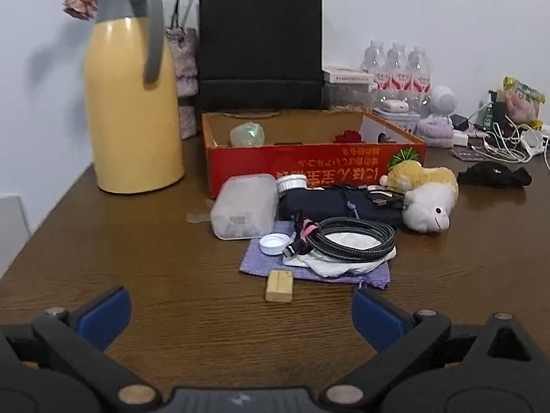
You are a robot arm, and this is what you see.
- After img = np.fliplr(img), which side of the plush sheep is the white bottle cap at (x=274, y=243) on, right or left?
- right
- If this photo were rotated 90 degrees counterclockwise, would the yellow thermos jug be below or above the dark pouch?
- below
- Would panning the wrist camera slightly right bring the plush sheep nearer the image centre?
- yes
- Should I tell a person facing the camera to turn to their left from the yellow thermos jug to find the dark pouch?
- yes
